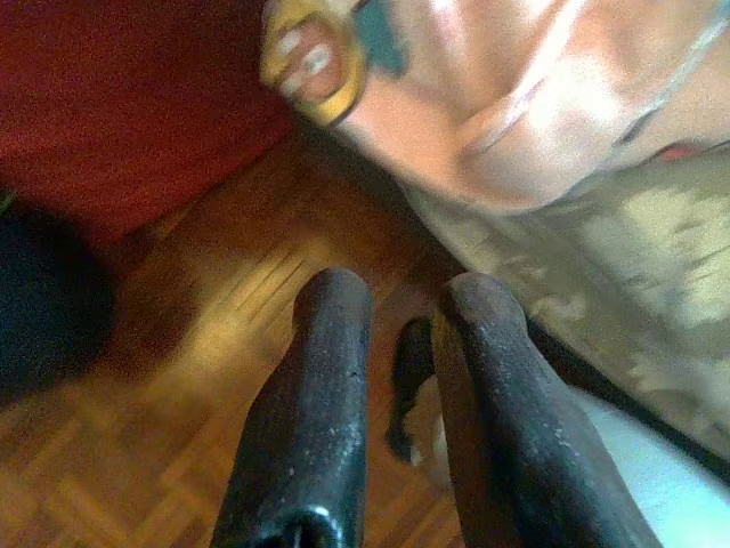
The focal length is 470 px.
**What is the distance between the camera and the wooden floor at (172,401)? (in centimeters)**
about 65.8 cm

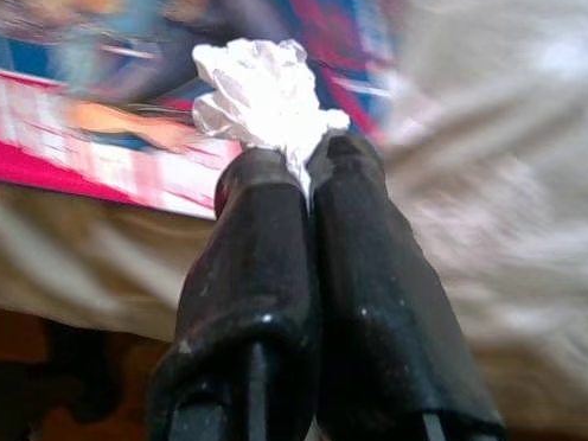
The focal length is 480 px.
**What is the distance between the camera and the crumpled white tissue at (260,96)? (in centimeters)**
about 9.5 cm

